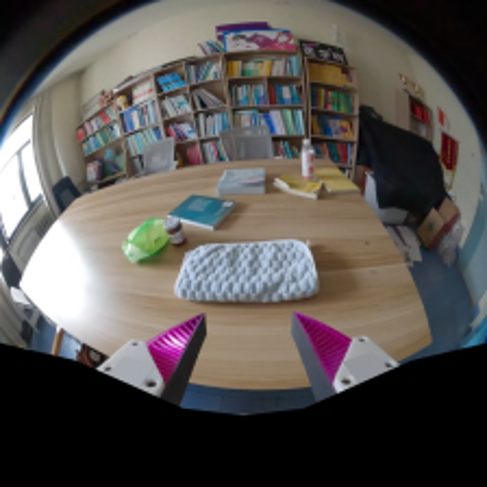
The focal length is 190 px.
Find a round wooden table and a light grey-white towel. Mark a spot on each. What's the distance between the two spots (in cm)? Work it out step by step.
Round wooden table: pixel (131, 294), depth ≈ 48.1 cm
Light grey-white towel: pixel (246, 270), depth ≈ 46.5 cm
Difference across the image ≈ 35.3 cm
Depth difference = 48.1 - 46.5 = 1.6 cm
Total distance = √(difference across the image² + depth difference²) = √(35.3² + 1.6²) = 35.3 cm
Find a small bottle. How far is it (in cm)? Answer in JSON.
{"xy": [307, 159], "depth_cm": 77.2}
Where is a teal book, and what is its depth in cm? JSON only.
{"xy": [203, 211], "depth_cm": 71.6}
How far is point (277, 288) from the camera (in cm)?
41.8
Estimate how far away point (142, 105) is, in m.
1.56
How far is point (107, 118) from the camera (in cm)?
158.6
